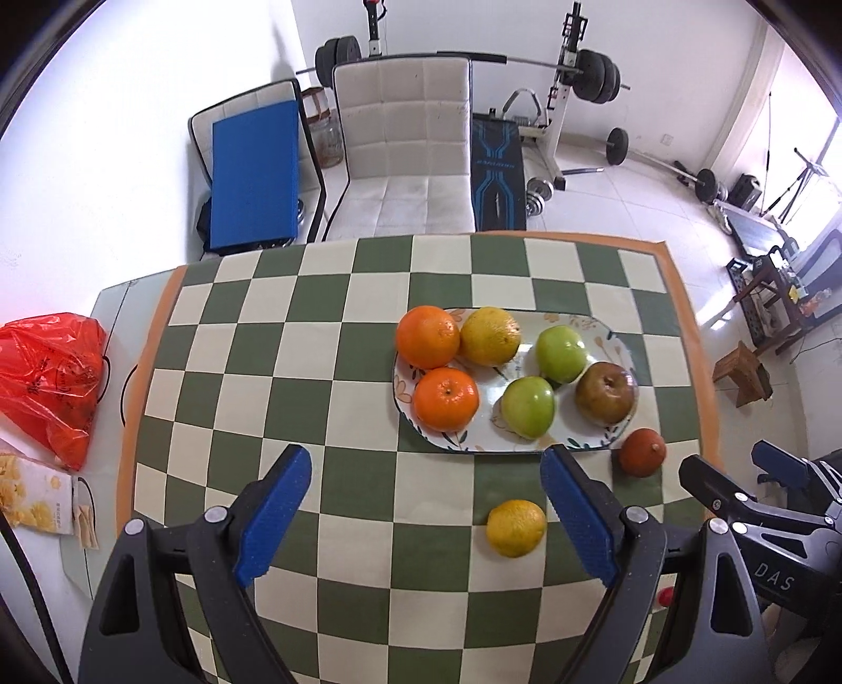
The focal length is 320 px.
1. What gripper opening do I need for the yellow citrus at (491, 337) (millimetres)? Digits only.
60
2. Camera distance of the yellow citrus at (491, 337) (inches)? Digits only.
11.6
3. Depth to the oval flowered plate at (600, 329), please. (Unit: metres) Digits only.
0.335
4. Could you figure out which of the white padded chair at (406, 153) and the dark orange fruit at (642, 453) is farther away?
white padded chair
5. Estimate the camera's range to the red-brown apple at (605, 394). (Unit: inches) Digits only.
10.5
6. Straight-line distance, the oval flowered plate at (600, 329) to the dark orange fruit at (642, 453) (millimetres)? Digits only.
150
